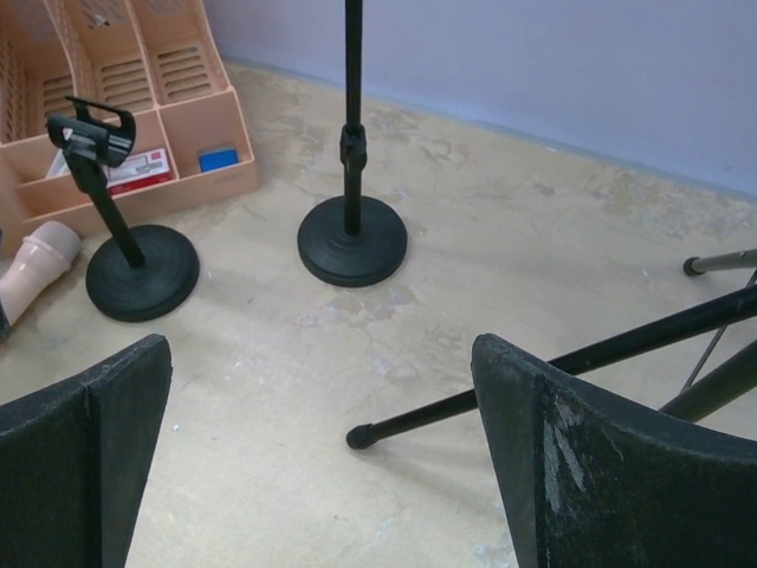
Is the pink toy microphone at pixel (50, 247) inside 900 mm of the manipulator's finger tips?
Yes
